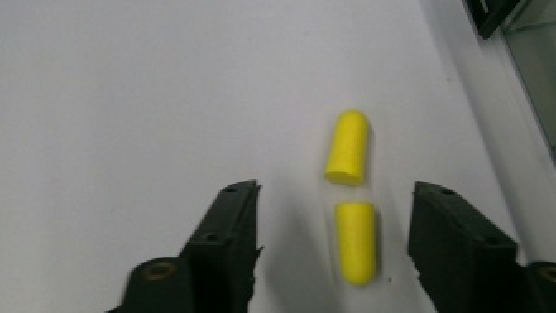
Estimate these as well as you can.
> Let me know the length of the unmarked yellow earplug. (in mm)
25
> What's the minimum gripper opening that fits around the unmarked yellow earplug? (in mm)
11
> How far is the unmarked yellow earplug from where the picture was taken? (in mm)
107
